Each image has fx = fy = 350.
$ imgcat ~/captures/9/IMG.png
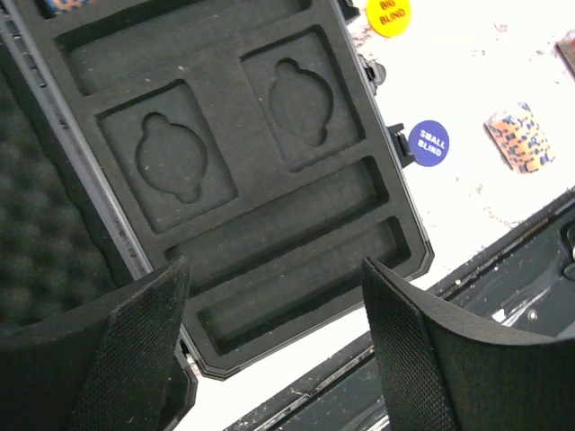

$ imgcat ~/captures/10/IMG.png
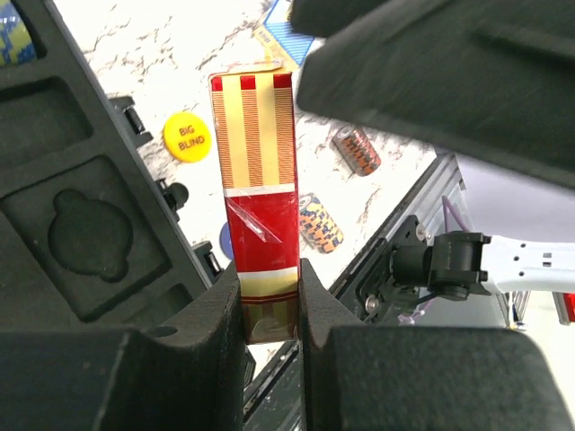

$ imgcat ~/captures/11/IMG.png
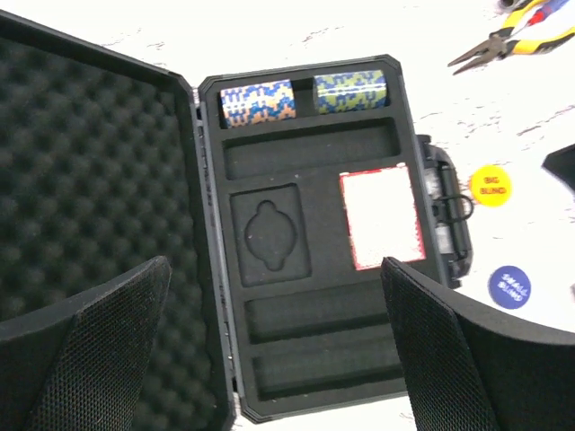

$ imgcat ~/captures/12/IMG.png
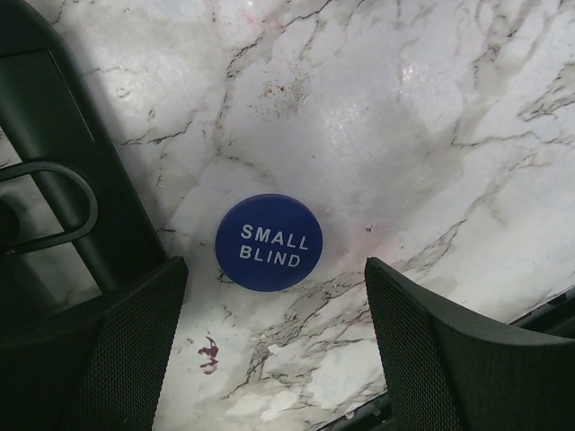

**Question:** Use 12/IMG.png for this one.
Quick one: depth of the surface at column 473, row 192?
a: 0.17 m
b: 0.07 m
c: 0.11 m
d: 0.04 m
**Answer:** a

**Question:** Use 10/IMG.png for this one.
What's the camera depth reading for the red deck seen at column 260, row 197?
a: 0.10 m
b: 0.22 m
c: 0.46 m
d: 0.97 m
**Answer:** a

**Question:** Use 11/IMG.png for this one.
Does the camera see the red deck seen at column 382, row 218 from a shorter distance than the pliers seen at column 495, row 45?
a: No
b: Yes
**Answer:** b

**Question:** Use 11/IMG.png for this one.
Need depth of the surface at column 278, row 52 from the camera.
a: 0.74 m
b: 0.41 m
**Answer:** b

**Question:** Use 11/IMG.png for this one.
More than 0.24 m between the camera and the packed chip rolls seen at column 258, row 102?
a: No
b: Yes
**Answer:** b

